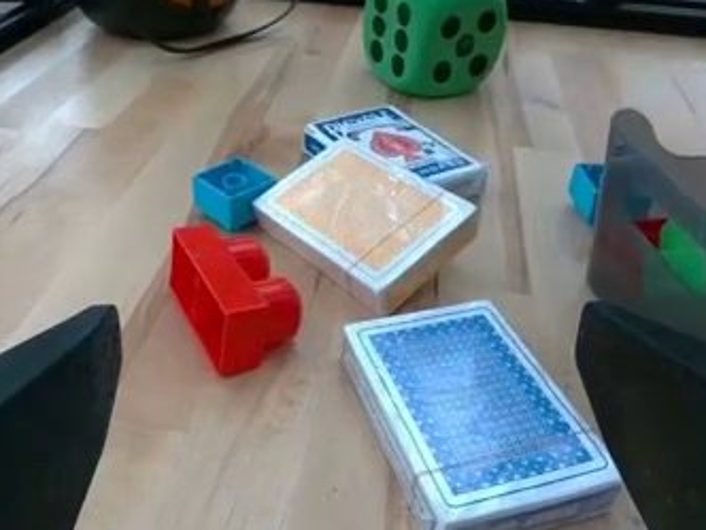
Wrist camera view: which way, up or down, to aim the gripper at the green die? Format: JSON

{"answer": "up"}

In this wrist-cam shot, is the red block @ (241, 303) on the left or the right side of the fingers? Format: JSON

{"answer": "left"}

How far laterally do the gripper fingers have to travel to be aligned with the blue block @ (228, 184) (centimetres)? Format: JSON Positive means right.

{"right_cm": -4.5}

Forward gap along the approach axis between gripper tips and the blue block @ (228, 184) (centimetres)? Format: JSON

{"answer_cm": 24.9}

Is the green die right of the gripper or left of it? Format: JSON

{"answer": "right"}

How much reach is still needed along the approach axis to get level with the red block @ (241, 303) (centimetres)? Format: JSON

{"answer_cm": 14.7}

